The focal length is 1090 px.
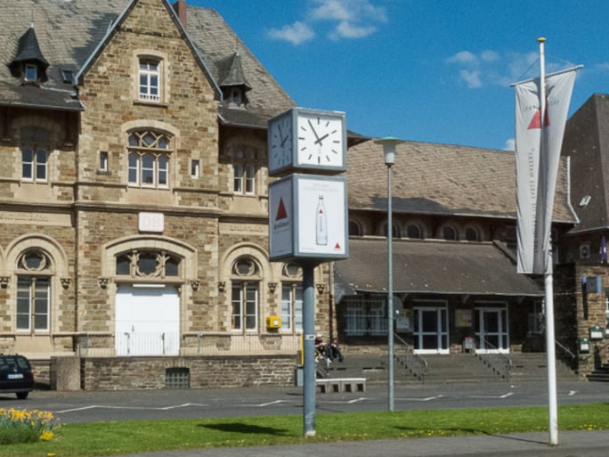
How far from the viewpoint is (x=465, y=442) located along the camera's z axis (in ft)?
57.1

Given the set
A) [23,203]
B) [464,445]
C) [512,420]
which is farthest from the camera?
[23,203]

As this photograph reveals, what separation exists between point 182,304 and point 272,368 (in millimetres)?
4371

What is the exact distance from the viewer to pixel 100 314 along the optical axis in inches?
1609

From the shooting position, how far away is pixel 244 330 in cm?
4371

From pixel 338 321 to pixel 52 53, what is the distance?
16275 millimetres

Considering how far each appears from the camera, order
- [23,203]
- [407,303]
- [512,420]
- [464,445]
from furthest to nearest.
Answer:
[407,303]
[23,203]
[512,420]
[464,445]

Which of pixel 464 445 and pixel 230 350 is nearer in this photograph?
pixel 464 445

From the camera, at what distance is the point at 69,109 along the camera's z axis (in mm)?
40079

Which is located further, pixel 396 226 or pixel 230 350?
pixel 396 226

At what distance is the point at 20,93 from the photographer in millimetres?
40156

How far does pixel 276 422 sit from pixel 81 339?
66.7 feet

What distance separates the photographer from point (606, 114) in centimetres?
6017

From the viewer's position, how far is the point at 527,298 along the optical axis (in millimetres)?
51551

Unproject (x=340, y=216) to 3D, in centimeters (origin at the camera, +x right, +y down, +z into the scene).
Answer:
(61, -21, 1849)

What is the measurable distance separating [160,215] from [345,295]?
8.81 meters

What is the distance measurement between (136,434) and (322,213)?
5049 mm

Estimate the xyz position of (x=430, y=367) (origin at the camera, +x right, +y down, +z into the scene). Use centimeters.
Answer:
(524, 578, 4517)

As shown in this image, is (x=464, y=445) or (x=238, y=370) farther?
(x=238, y=370)

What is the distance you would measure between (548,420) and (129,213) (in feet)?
77.8

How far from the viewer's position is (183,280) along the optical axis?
139ft

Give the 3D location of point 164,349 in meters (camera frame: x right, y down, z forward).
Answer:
(-5.32, 4.59, 41.21)

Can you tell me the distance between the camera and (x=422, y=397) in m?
33.5
